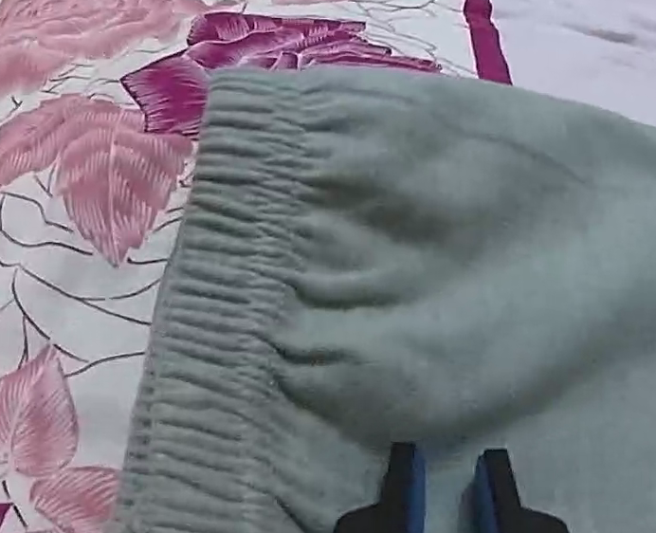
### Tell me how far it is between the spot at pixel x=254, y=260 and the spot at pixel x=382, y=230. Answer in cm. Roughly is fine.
3 centimetres

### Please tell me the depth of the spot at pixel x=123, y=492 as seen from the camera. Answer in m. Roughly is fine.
0.10 metres

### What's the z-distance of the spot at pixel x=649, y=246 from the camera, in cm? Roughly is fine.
14 centimetres

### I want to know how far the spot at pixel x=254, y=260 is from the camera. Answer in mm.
129 millimetres

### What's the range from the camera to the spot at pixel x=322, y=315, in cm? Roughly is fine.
12 centimetres

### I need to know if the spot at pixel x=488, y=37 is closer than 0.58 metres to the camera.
Yes

